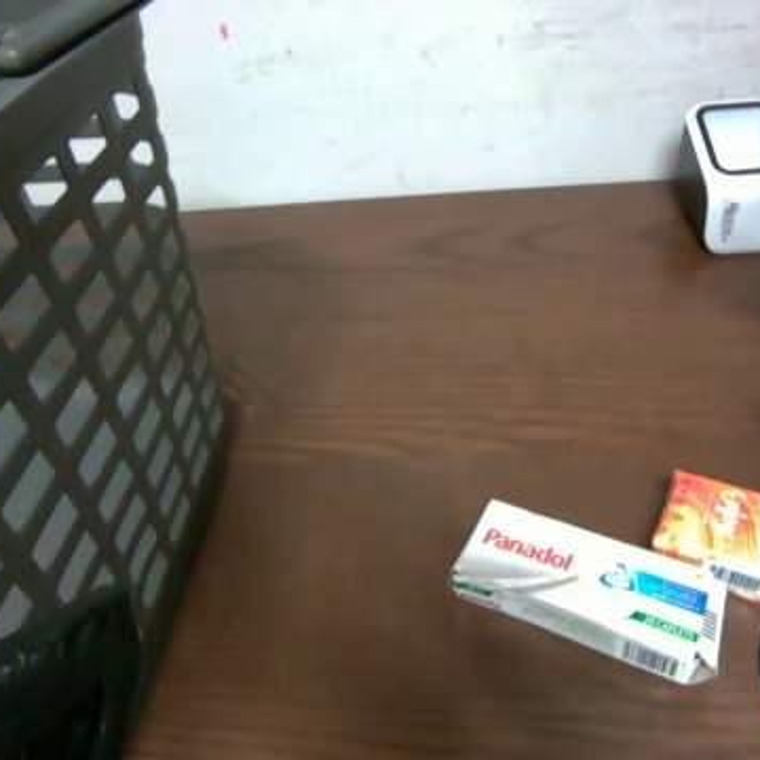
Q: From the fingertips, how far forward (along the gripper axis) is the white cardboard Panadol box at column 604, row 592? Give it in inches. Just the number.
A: 7.2
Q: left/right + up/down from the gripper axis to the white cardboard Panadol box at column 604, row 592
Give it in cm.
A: right 7.6 and down 16.6
